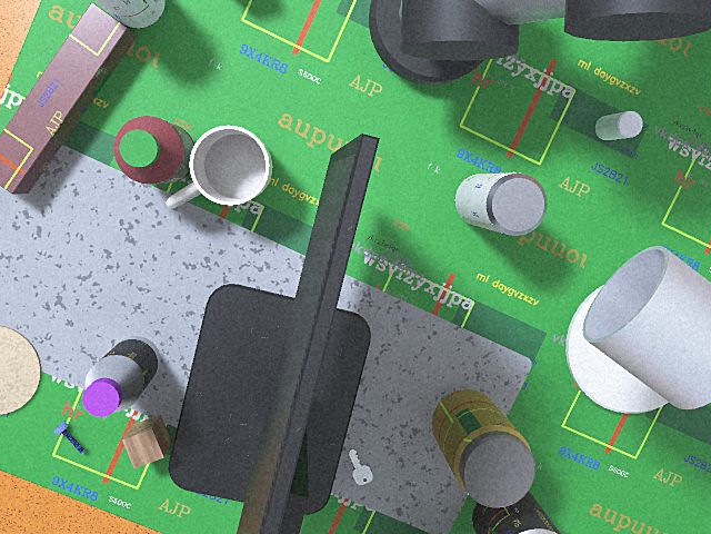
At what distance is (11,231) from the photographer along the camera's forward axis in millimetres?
725

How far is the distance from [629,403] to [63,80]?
64.4 cm

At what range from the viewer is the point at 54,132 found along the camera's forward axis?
67.6cm

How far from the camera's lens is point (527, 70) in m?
0.744

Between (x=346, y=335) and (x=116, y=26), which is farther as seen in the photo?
(x=346, y=335)

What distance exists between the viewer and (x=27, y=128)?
67.3cm

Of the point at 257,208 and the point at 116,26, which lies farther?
the point at 257,208

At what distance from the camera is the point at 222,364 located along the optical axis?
74.6cm

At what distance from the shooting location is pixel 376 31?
696mm

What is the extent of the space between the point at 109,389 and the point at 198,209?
0.673ft

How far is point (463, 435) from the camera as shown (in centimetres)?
66.8

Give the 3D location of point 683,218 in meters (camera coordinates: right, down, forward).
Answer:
(0.344, -0.051, 0.775)

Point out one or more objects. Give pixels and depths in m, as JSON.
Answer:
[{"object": "cylinder", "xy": [619, 126], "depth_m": 0.702}, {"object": "mug", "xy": [671, 328], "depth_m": 0.452}, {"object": "box", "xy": [57, 101], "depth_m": 0.672}]

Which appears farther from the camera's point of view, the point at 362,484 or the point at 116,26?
the point at 362,484

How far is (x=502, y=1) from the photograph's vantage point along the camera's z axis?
53.7 centimetres

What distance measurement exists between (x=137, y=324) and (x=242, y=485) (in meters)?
0.198

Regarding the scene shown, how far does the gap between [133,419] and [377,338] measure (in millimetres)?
262

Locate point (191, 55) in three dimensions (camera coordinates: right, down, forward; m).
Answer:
(-0.159, -0.205, 0.718)
